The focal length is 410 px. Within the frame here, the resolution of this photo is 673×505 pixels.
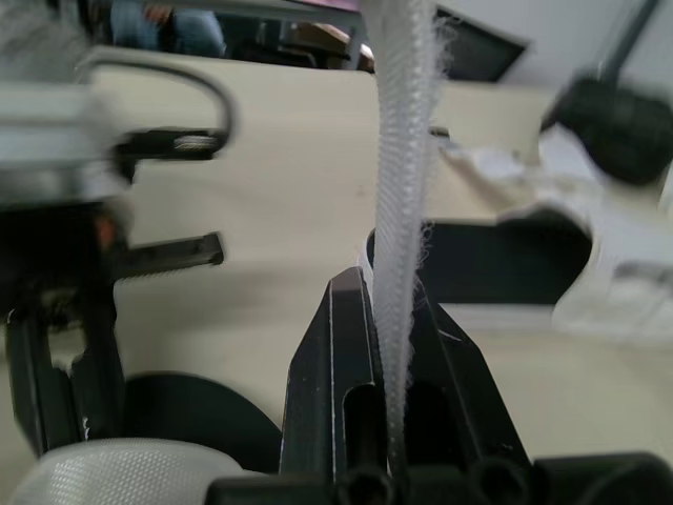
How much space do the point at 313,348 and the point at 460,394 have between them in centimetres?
2.4

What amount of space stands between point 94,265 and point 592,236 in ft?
0.76

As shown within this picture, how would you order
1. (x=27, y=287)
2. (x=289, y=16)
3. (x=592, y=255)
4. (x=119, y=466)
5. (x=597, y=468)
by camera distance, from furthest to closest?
(x=289, y=16), (x=592, y=255), (x=27, y=287), (x=119, y=466), (x=597, y=468)

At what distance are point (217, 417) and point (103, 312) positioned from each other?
2.33 inches

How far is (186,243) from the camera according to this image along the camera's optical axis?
0.16 metres

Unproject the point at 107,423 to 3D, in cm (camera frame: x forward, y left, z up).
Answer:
(12.9, 7.2, -5.2)

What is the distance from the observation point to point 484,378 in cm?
6.4

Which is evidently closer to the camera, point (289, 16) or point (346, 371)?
point (346, 371)

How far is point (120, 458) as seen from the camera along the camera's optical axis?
109 millimetres

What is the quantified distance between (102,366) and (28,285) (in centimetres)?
4.3

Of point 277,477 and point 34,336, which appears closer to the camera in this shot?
point 277,477

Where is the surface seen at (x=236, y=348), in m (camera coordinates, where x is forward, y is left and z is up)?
(0.196, 0.047, -0.042)

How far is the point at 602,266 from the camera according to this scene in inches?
8.08

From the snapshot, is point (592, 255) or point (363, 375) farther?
point (592, 255)

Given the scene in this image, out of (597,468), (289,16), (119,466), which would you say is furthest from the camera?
(289,16)

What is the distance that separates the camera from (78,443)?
0.12 m

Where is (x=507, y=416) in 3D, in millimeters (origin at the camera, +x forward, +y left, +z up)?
(61, -25, -23)

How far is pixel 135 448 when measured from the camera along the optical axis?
0.11 m

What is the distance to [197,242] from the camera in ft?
0.54

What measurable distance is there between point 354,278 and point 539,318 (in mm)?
181

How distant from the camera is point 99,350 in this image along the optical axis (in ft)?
0.46

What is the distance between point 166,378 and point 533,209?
0.734 ft

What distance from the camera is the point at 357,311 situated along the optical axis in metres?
0.07
